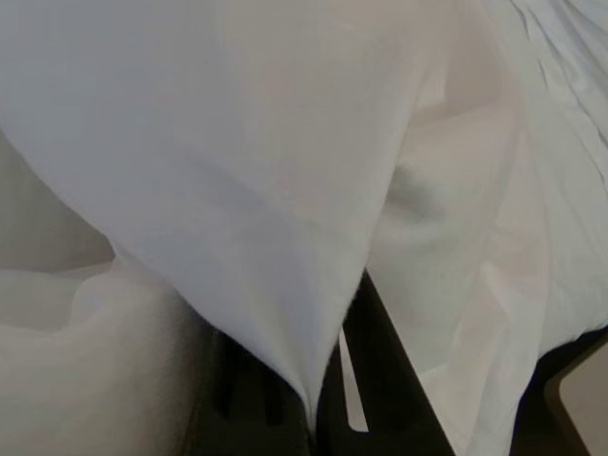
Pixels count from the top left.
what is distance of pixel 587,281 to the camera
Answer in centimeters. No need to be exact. It's roughly 63 centimeters from the lens.
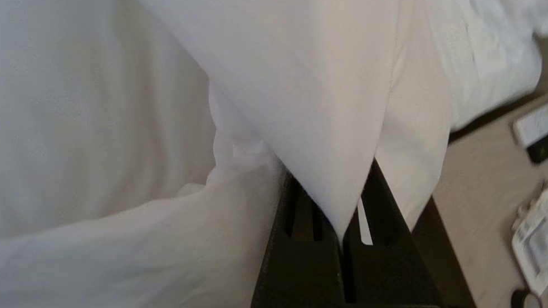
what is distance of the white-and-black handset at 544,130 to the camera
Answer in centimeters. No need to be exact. It's roughly 70 centimeters from the lens.
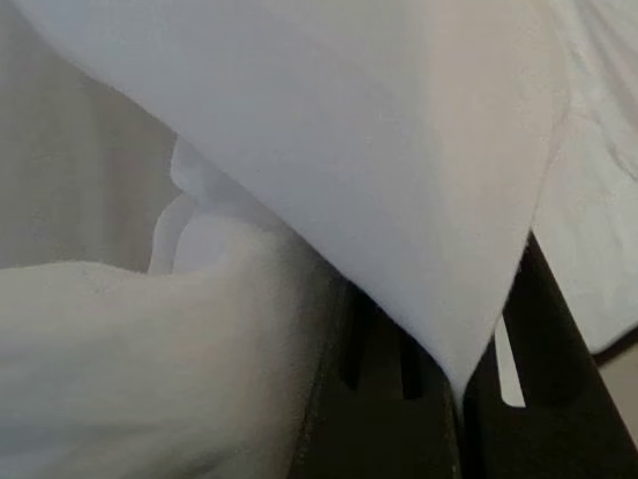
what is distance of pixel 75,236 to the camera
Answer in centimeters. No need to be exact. It's roughly 38 centimeters from the lens.
